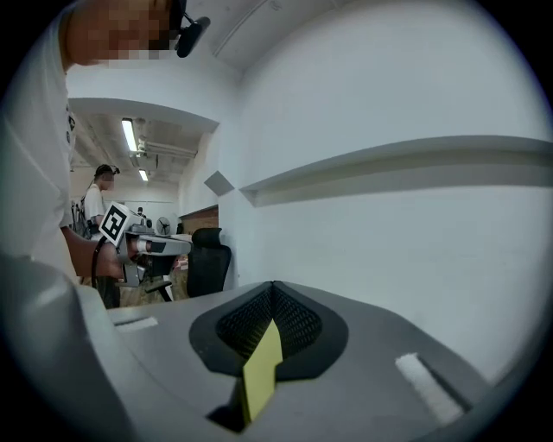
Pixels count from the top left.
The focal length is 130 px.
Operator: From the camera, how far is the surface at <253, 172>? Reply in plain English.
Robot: 34.5in or so.
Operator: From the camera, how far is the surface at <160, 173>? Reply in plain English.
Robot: 159.1in or so.
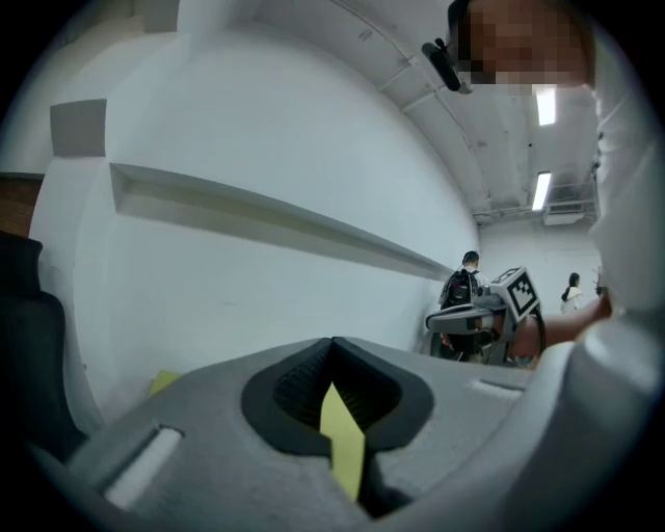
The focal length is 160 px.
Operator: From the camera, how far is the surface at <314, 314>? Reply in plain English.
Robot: 30.9in or so.
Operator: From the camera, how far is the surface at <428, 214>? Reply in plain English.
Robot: 49.6in or so.
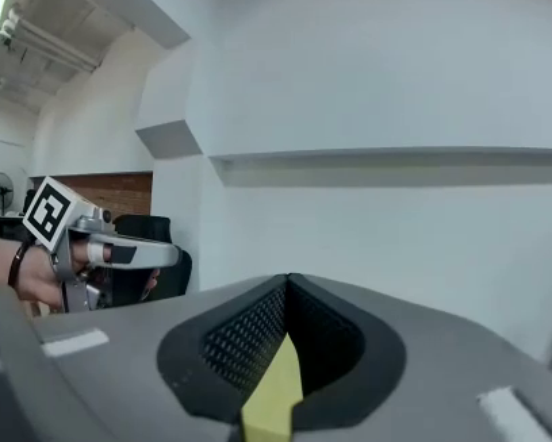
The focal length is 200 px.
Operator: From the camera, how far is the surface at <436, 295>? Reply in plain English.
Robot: 30.5in or so.
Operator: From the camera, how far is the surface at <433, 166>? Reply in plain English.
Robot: 28.8in or so.
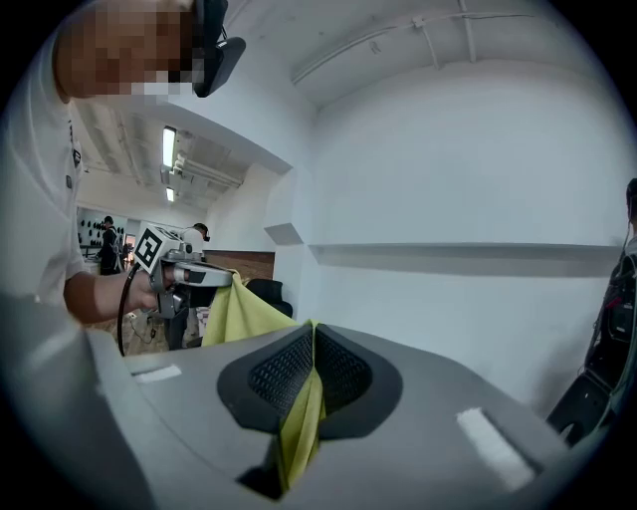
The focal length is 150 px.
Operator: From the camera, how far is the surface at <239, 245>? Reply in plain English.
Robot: 87.1in or so.
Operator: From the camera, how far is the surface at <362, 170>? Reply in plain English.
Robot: 36.2in or so.
